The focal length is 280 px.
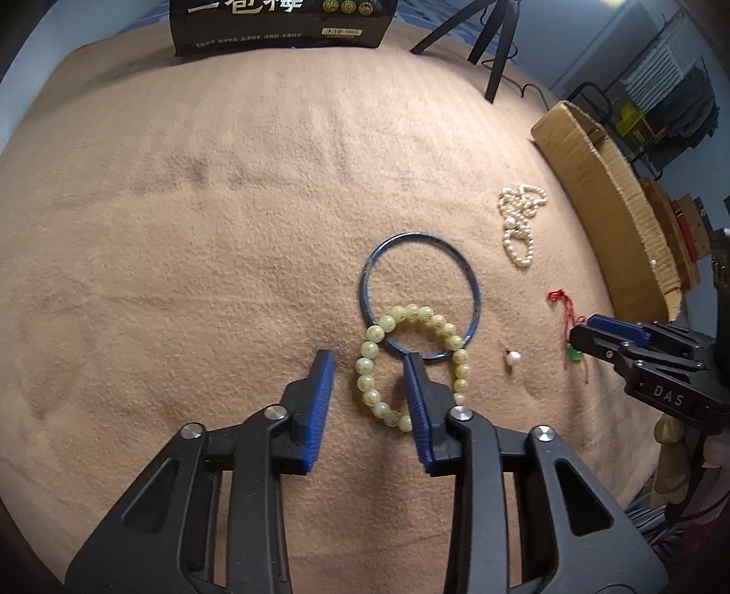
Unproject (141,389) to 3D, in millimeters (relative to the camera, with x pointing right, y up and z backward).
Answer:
(-103, -47, -93)

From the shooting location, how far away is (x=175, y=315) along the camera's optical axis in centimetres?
10.8

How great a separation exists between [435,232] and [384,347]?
7.6 cm

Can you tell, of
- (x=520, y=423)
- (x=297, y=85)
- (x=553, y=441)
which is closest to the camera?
(x=553, y=441)

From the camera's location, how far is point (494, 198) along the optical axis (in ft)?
0.63

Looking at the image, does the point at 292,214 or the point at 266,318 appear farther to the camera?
the point at 292,214

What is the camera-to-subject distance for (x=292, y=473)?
6.1 cm

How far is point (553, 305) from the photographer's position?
0.17 m

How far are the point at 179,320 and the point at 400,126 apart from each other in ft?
0.65

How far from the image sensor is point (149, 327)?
103 millimetres

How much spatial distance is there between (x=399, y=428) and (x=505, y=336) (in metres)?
0.08

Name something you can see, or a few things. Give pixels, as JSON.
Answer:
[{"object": "thin blue bangle", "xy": [475, 293]}, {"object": "pale yellow bead bracelet", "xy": [370, 347]}]

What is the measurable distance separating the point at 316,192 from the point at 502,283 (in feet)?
0.41

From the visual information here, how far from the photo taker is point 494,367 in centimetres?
14.4

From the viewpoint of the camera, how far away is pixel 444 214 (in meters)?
0.17

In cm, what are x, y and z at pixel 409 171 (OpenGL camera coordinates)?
(2.9, 7.7, -17.4)

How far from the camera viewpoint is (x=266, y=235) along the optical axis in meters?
0.13

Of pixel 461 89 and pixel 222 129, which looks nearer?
pixel 222 129
